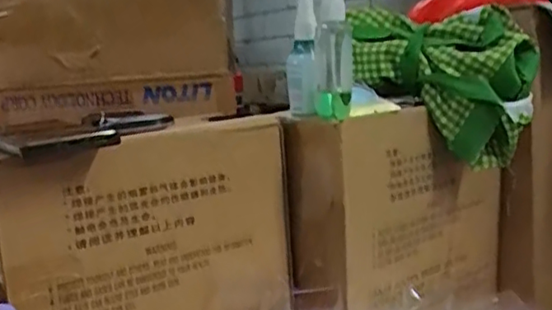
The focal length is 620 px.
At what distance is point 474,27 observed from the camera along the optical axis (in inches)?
26.47

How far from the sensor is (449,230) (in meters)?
0.702

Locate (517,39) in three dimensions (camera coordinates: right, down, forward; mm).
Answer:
(239, -114, 634)

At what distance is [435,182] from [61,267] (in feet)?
1.295

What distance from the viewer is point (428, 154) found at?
0.662 metres

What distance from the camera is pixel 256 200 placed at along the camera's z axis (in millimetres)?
613

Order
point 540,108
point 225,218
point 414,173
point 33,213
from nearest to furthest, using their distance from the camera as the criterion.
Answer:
point 33,213 → point 225,218 → point 414,173 → point 540,108

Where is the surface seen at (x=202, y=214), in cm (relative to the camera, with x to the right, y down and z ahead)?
(-7.0, 5.6, 57.8)

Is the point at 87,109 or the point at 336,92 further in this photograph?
the point at 87,109

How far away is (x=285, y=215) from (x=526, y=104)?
0.262 m

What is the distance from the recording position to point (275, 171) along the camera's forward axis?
619 mm

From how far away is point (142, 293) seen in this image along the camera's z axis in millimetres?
557

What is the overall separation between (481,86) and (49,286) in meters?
0.455

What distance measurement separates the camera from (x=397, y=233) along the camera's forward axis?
2.140ft

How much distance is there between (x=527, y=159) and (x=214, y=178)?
373 millimetres

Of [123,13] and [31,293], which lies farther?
[123,13]

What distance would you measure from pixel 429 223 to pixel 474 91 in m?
0.147

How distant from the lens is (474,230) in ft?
2.419

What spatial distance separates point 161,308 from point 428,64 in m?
0.373

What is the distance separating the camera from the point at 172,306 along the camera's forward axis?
0.573m

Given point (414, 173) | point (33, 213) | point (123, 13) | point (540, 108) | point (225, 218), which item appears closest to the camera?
point (33, 213)

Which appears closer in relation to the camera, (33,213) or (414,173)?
(33,213)

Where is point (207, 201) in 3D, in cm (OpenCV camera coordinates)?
(-6.5, 4.4, 58.1)
